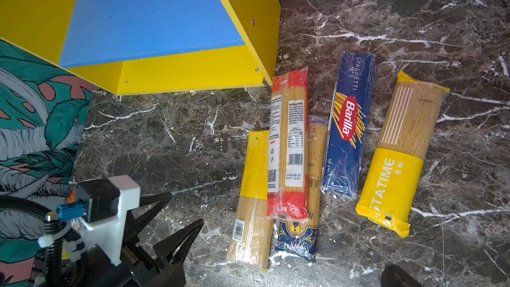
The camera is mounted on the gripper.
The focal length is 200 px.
If someone blew on the Barilla box near (x=356, y=74) from the side facing the middle of the photo, which way would it drift in the image, right or left? right
If a grasp were aimed at the exact centre of this view, on which side of the Barilla box near (x=356, y=74) would the gripper close, right or left? left
Swinging the camera to the right, is the yellow-topped bag near (x=391, y=181) lost from view earlier or later than the middle of the current shot? later
